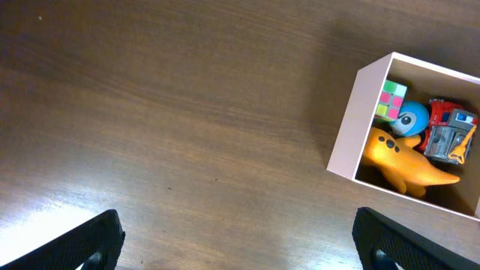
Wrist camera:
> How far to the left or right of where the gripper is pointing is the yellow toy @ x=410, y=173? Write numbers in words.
Right by twenty-six centimetres.
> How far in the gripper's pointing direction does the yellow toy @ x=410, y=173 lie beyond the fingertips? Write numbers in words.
Twenty-three centimetres.
